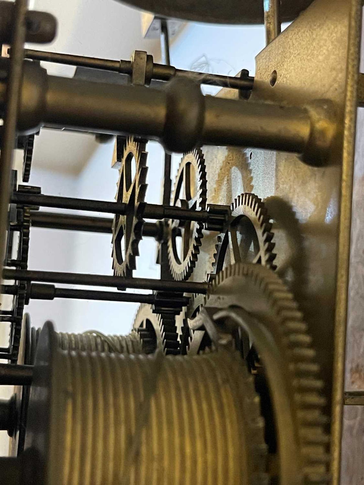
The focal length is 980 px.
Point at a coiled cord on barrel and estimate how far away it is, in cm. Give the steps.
Pixel: (100, 342)
Opposite edges: (59, 340), (141, 344)
Apparent span = sqrt((141 - 59)^2 + (344 - 340)^2) = 82 px
Actual span: about 2.1 cm
Depth = focal length * actual span / apparent span = 980 * 2.1 / 82 = 25.1 cm
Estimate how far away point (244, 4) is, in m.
0.235
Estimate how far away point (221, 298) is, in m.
0.195
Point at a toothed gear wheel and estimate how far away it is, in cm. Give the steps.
Pixel: (20, 284)
Opposite edges: (13, 363), (26, 207)
Apparent span = sqrt((26 - 13)^2 + (363 - 207)^2) = 157 px
Actual span: about 3.6 cm
Depth = focal length * actual span / apparent span = 980 * 3.6 / 157 = 22.5 cm
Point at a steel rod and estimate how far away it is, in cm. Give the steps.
Pixel: (156, 68)
Opposite edges: (24, 53), (251, 84)
Apparent span = sqrt((251 - 24)^2 + (84 - 53)^2) = 229 px
Actual span: about 5.2 cm
Depth = focal length * actual span / apparent span = 980 * 5.2 / 229 = 22.3 cm
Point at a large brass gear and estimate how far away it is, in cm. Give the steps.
Pixel: (133, 211)
Opposite edges: (123, 275), (133, 138)
Apparent span = sqrt((133 - 123)^2 + (275 - 138)^2) = 137 px
Actual span: about 3.2 cm
Depth = focal length * actual span / apparent span = 980 * 3.2 / 137 = 22.9 cm
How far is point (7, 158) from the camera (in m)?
0.162
